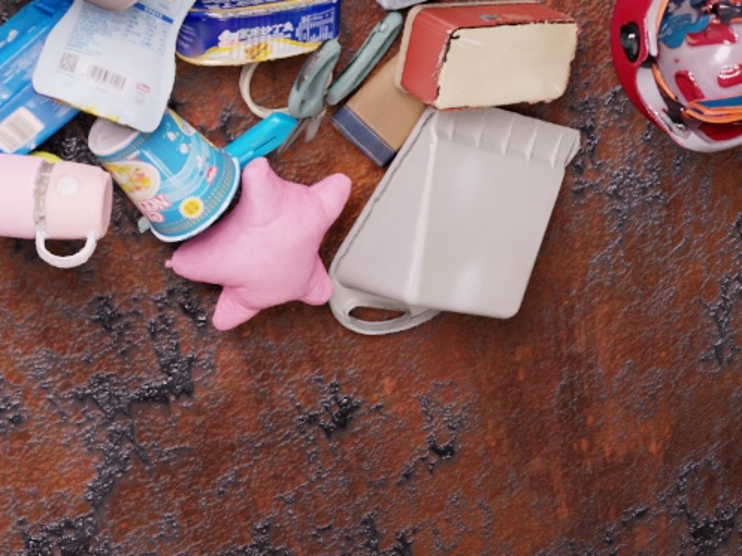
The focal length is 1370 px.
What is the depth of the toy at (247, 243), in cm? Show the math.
Opposite edges: (166, 264), (325, 265)
True size parallel to the image plane ≈ 14.9 cm
Size in pixels = sqrt((325 - 166)^2 + (265 - 264)^2) = 159 px
Depth = focal length * true size / size in pixels = 1370 * 14.9 / 159 = 128.4 cm
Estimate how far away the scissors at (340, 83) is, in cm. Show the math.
Opposite edges: (404, 16), (298, 130)
True size parallel to the image plane ≈ 13.5 cm
Size in pixels = sqrt((404 - 298)^2 + (130 - 16)^2) = 156 px
Depth = focal length * true size / size in pixels = 1370 * 13.5 / 156 = 118.6 cm
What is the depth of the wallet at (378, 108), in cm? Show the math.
Opposite edges: (331, 122), (399, 55)
True size parallel to the image plane ≈ 9.1 cm
Size in pixels = sqrt((399 - 331)^2 + (122 - 55)^2) = 95 px
Depth = focal length * true size / size in pixels = 1370 * 9.1 / 95 = 131.2 cm
